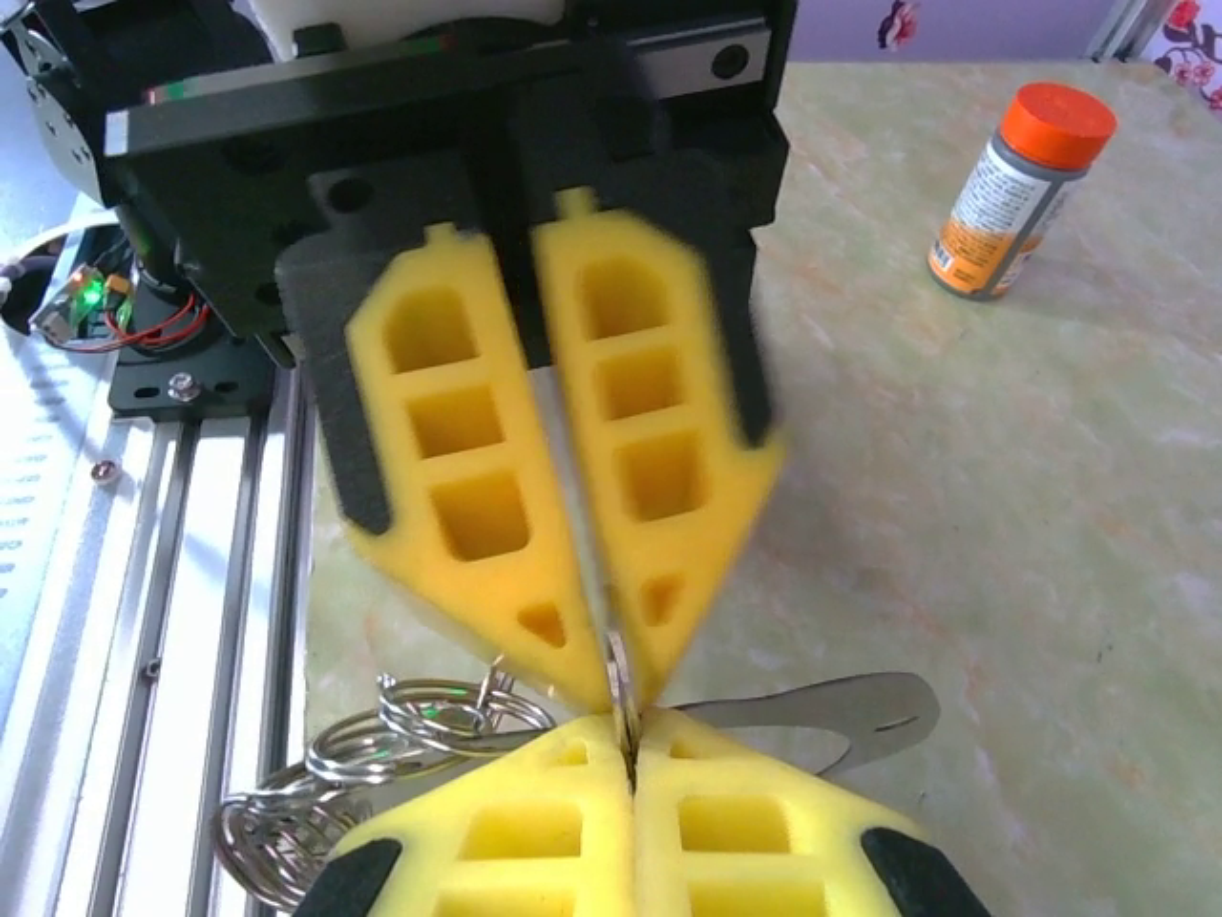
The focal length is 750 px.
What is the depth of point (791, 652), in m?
0.31
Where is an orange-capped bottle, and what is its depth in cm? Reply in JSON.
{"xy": [1051, 138], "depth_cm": 36.6}
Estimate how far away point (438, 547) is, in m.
0.09
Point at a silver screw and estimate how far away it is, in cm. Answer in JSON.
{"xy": [184, 386], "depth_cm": 33.9}
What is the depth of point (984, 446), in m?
0.38
